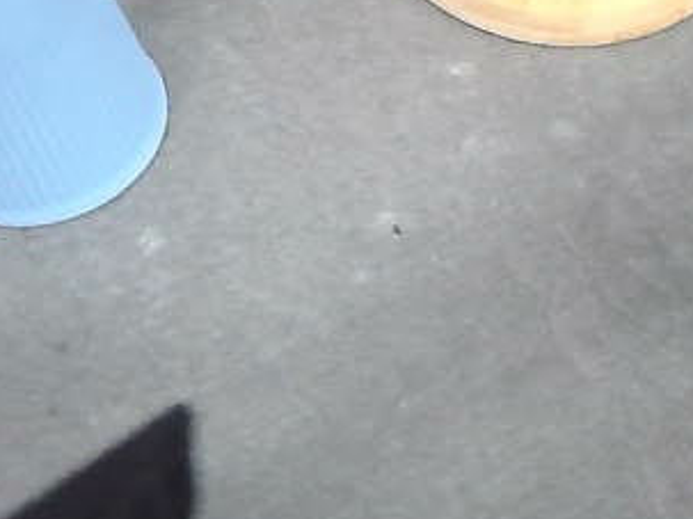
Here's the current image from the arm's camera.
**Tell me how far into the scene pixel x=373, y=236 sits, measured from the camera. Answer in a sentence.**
I'd estimate 34.8 centimetres.

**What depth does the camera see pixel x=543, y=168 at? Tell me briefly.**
Around 35.5 centimetres.

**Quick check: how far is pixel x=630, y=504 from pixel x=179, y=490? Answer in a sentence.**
That's roughly 21.5 centimetres.

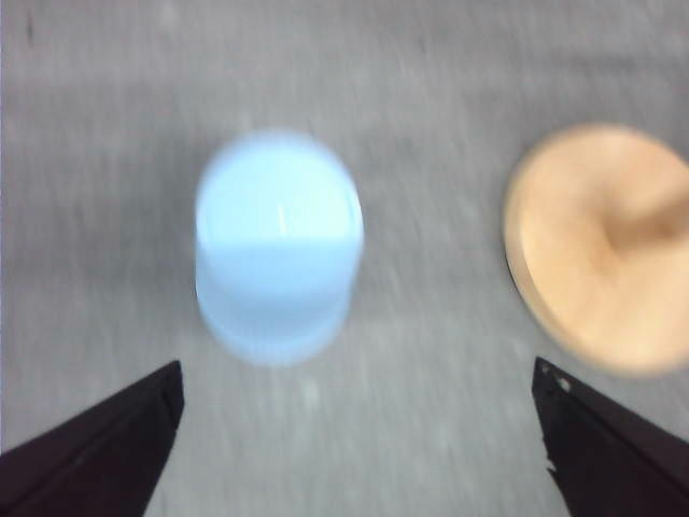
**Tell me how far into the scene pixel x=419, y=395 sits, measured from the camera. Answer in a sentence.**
I'd estimate 27.5 centimetres.

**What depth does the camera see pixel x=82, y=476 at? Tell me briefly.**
Around 8.2 centimetres.

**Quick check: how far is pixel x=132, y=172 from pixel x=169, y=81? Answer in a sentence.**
That's roughly 6.1 centimetres.

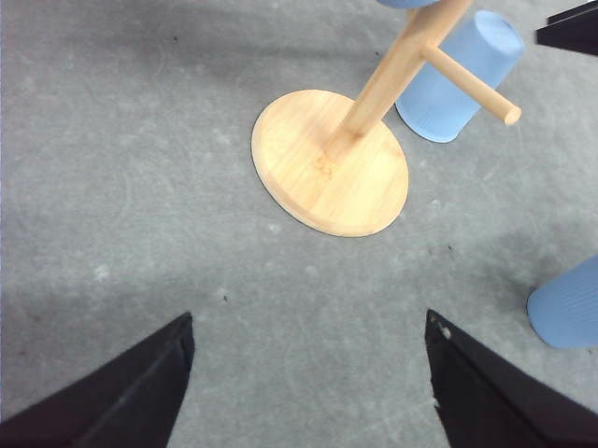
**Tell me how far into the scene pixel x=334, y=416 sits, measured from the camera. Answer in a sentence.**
I'd estimate 28.9 centimetres.

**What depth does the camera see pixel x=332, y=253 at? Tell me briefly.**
Around 34.8 centimetres.

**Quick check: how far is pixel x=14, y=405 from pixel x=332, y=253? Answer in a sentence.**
That's roughly 22.6 centimetres.

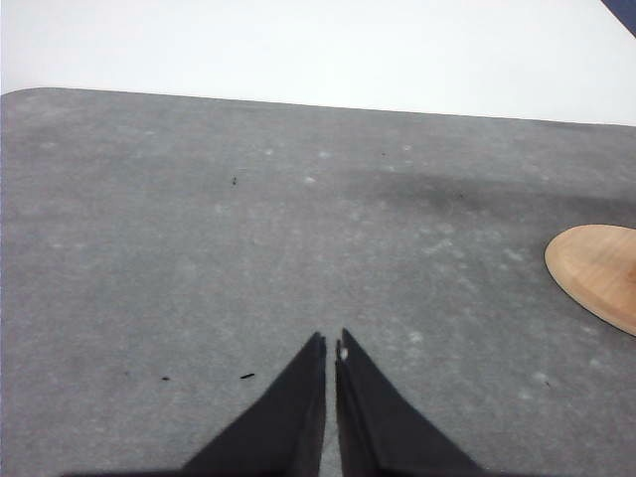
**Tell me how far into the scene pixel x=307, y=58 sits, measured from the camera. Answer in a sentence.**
I'd estimate 66.4 centimetres.

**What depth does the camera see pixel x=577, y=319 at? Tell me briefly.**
Around 32.3 centimetres.

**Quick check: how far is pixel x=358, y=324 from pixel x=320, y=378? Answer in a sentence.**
That's roughly 20.1 centimetres.

